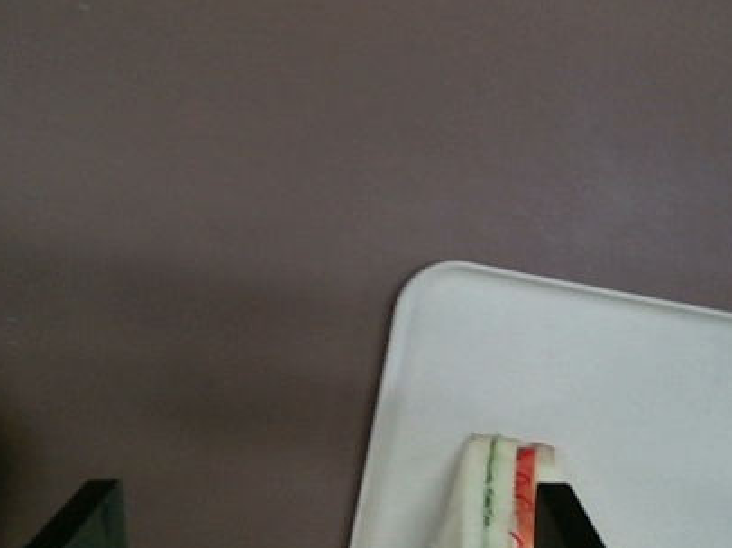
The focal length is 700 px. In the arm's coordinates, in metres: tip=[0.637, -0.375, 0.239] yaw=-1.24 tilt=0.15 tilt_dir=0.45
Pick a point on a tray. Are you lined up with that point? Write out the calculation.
Tray: pixel (707, 420)
Where the gripper would land: (371, 353)
Offset right in the image ≈ 0.191 m
Offset up in the image ≈ -0.039 m
Image right, in the arm's axes = (cos(yaw), sin(yaw)) = (cos(-1.24), sin(-1.24)) = (0.325, -0.946)
Image up, in the arm's axes = (-sin(yaw), cos(yaw)) = (0.946, 0.325)
Move = offset right × image right + offset up × image up = 0.191 × (0.325, -0.946) + (-0.039) × (0.946, 0.325) = (0.025, -0.193) m
Target = tip + move = (0.637, -0.375) + (0.025, -0.193) = (0.662, -0.568) m
Length of the move = √(0.025² + (-0.193)²) = 0.195 m
Lined up (within 0.02 m)? 0.195 ≥ 0.02, so no
